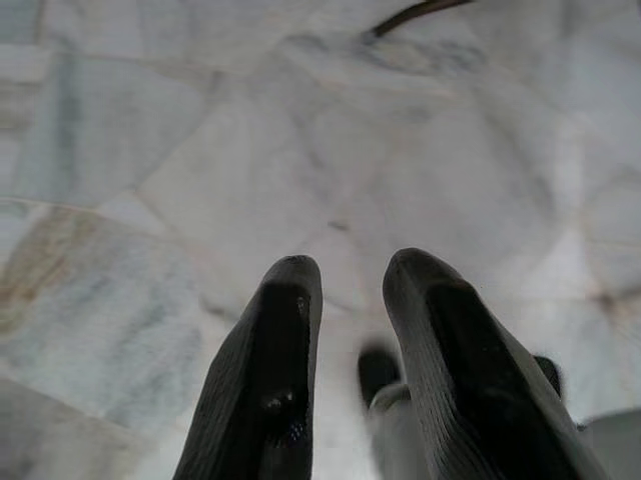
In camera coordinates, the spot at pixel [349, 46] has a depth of 0.818 m.
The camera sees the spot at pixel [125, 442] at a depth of 0.675 m.
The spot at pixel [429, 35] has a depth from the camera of 0.819 m.
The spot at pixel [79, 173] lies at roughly 0.804 m from the camera.
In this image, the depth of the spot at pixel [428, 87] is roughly 0.802 m.
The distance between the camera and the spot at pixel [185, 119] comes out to 0.809 m.
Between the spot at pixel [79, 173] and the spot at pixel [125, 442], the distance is 0.512 m.
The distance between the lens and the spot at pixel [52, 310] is 0.726 m.
